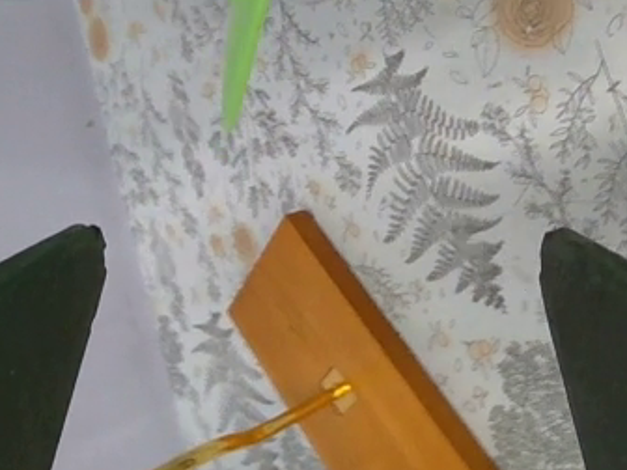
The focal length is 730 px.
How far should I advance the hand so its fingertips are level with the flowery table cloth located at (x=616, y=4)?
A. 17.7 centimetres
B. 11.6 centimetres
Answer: A.
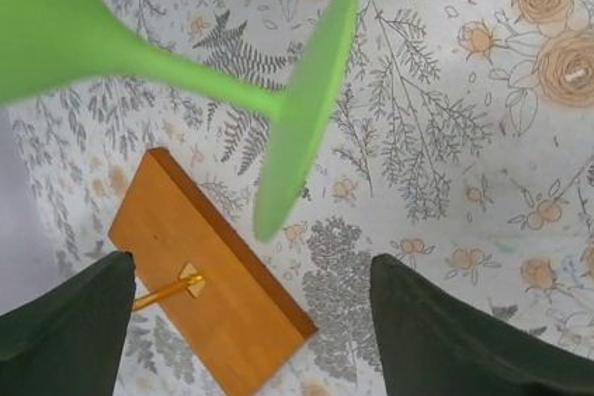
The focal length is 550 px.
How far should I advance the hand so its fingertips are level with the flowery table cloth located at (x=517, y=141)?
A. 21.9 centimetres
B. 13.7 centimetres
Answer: B.
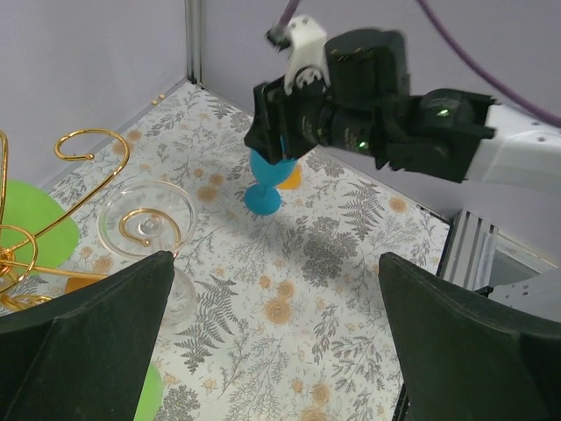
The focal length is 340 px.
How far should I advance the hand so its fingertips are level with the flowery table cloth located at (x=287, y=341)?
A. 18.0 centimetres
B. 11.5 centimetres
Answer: B.
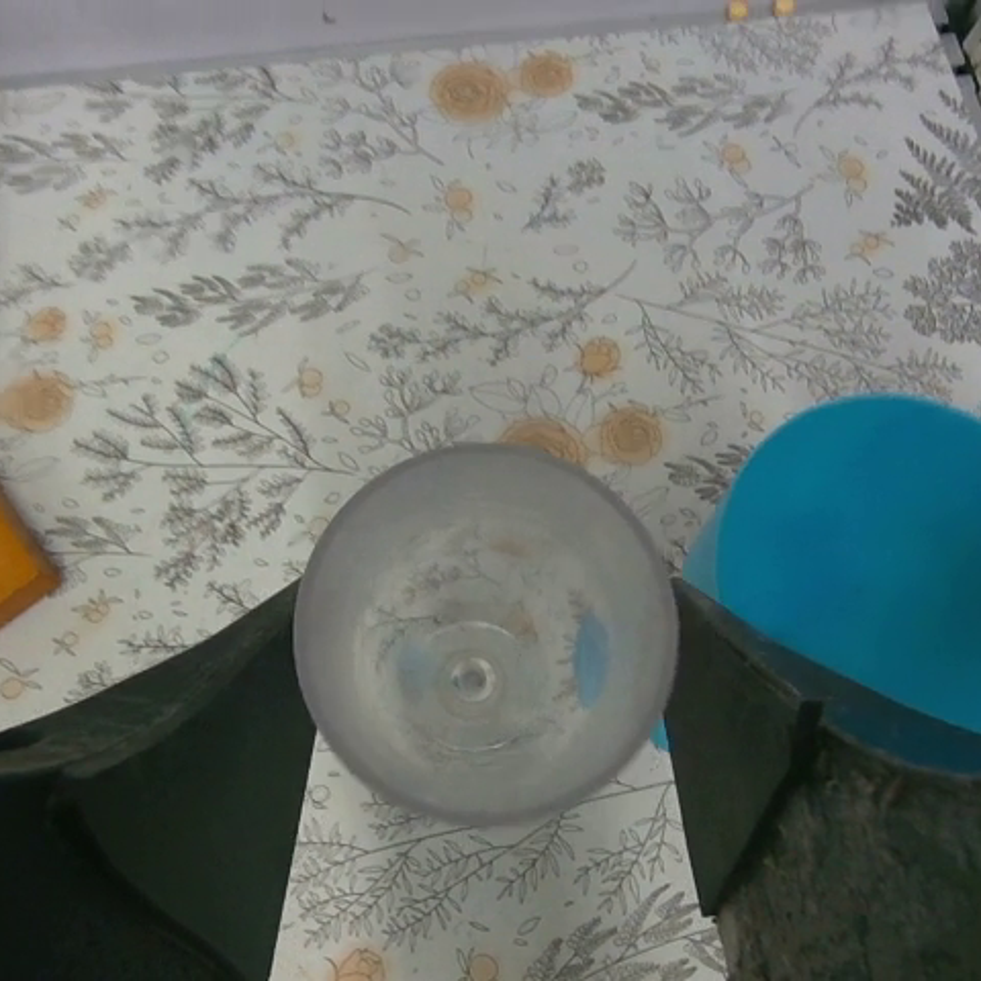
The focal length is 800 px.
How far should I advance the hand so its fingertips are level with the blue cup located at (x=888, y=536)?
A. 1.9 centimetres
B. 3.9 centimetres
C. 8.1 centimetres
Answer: B.
